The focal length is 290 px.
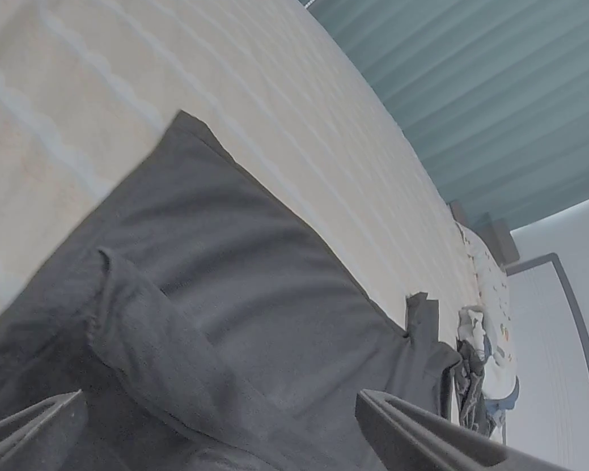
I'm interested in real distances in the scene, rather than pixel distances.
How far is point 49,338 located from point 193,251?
9.7 cm

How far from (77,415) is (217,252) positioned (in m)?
0.130

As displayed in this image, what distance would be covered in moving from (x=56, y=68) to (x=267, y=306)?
22.5 centimetres

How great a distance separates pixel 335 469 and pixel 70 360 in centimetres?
21.3

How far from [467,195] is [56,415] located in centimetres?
203.2

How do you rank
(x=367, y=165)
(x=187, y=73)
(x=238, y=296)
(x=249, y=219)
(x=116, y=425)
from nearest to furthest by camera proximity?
(x=116, y=425), (x=238, y=296), (x=249, y=219), (x=187, y=73), (x=367, y=165)

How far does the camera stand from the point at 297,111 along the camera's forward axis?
1.348 ft

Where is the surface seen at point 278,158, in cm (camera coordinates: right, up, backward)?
(-1.6, 8.1, -31.2)

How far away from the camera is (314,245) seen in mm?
277

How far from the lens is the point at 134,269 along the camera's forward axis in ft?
0.453

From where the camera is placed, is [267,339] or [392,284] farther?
[392,284]

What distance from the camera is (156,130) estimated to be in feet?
0.636

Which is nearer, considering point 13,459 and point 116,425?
point 13,459

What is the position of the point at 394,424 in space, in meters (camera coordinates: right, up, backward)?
(0.032, -0.054, -0.077)

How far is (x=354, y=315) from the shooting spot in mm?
295

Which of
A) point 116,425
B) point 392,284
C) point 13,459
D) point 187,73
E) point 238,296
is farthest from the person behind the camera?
point 392,284

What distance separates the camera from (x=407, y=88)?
138.7 cm

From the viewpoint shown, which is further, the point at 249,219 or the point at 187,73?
the point at 187,73

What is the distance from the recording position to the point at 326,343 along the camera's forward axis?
0.245 m

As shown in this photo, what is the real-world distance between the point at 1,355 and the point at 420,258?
0.674 meters

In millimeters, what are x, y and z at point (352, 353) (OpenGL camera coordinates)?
(59, -110, -273)

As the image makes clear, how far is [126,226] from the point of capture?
14.5 cm

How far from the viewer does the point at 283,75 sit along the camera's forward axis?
0.434 meters
